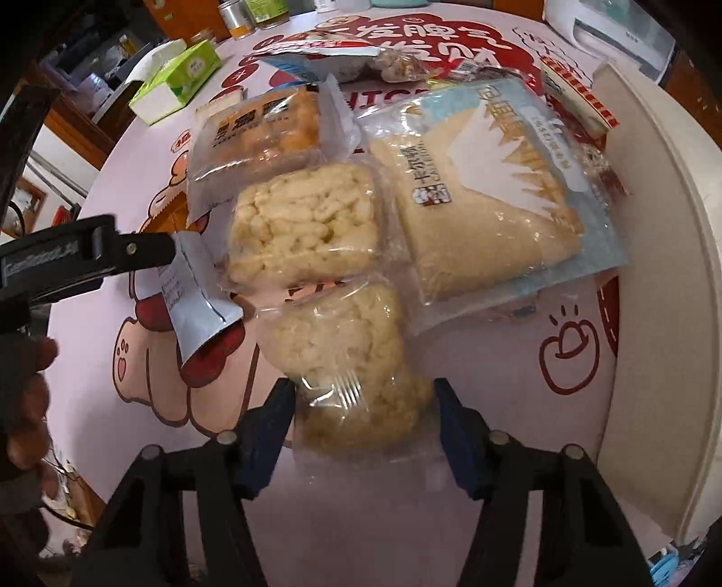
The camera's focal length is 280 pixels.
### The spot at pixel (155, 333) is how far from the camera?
Around 15.9 cm

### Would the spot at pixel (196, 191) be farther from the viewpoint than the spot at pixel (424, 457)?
Yes

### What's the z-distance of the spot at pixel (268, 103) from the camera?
Around 13.4 cm

